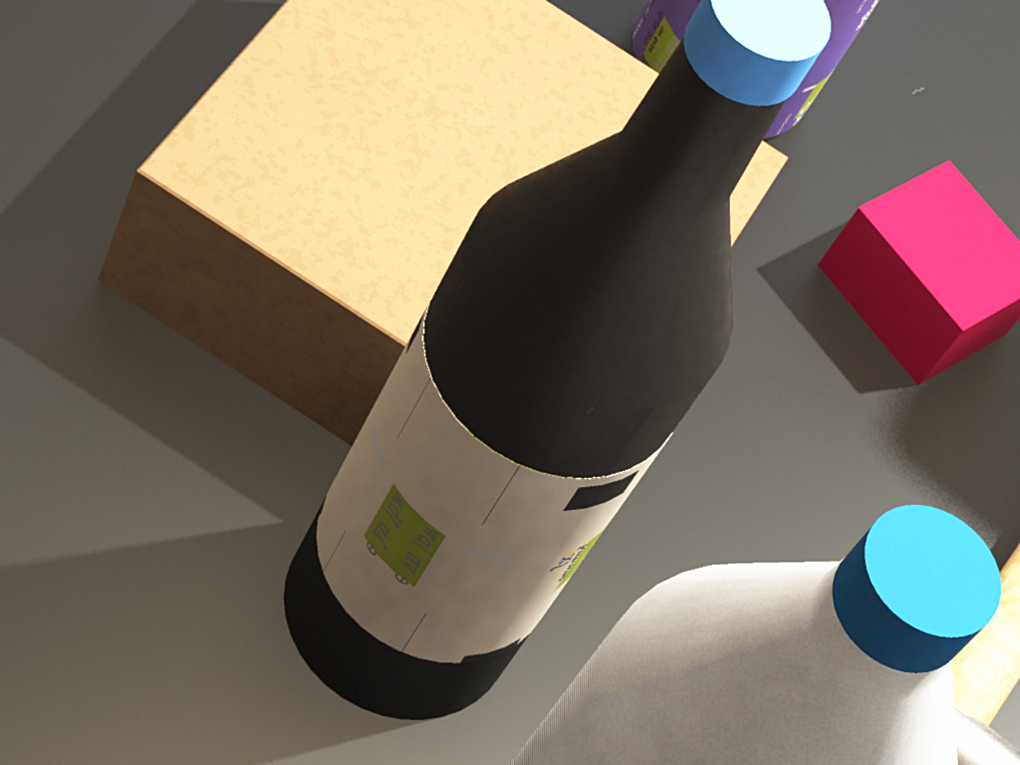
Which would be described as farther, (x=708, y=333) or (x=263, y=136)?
(x=263, y=136)

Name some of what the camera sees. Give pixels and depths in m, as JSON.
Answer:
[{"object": "block", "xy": [928, 271], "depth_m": 0.972}]

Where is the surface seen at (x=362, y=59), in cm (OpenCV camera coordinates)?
(-4.9, -10.7, 90.5)

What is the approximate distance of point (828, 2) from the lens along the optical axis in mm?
959

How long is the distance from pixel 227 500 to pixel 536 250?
216 millimetres

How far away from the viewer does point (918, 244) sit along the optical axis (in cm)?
97.8

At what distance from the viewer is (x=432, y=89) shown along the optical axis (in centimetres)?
90.8

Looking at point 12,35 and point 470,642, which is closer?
point 470,642

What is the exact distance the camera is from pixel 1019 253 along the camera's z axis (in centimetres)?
99.2

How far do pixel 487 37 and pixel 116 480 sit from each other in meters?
0.20

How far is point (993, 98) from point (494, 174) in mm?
278

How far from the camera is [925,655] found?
0.54m

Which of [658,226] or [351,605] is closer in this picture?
[658,226]

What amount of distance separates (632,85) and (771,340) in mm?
110

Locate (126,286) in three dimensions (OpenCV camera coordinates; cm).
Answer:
(-12.6, -3.2, 89.4)

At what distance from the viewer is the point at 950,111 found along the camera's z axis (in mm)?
1074

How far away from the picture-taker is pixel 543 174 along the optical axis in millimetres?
705

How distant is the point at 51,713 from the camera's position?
2.659 feet
